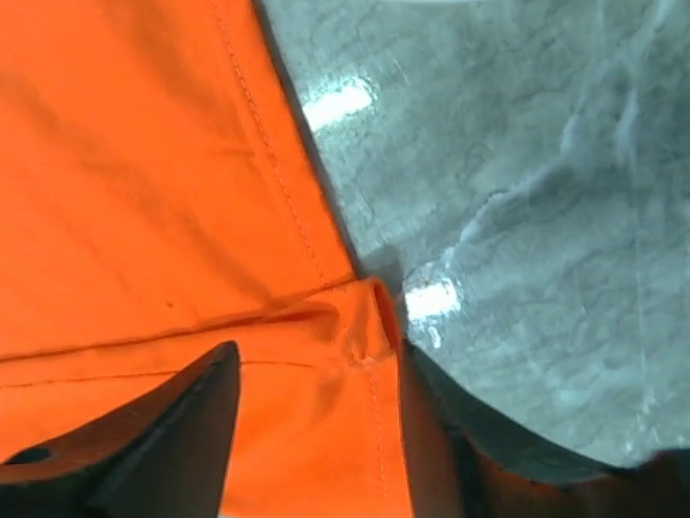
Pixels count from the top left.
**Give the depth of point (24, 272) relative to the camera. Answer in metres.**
about 0.263 m

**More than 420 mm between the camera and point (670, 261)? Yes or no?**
no

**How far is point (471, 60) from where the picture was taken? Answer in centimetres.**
about 17.2 cm

